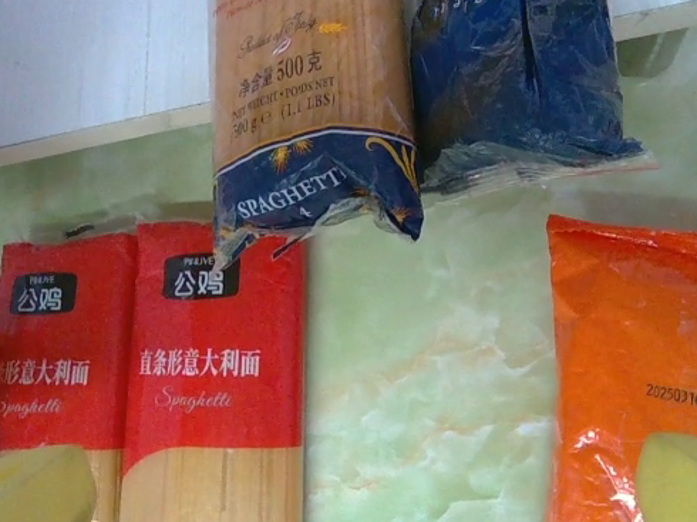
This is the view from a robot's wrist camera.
Q1. After swapping the positions of the red pack at (215, 376) and the dark blue Moli Pasta pack at (515, 74) in an editor, which side of the dark blue Moli Pasta pack at (515, 74) is the red pack at (215, 376) on, left or right?
A1. right

Q2. A scanner reads this picture one horizontal line at a time, beginning with the top line. Which of the red pack at (215, 376) or the windowed spaghetti pack at (313, 100) does it reach first?
A2. the windowed spaghetti pack

Q3. To place a cup beside the red pack at (215, 376) on the side away from the dark blue Moli Pasta pack at (515, 74), should it go right or left of the red pack at (215, 376) in the image?
A3. left

